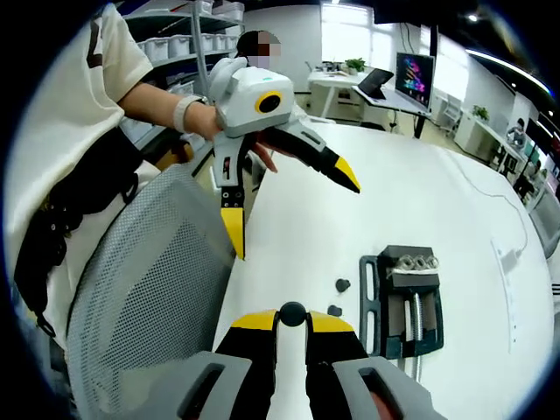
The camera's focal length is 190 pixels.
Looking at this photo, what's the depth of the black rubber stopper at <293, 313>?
0.113 m
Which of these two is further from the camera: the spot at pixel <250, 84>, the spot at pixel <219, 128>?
The spot at pixel <219, 128>
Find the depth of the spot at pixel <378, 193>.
0.339 m
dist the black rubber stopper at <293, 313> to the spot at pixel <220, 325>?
0.148 m
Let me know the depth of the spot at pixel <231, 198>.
0.164 m
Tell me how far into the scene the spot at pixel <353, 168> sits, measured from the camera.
0.392 m
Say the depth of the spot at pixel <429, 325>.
0.158 m
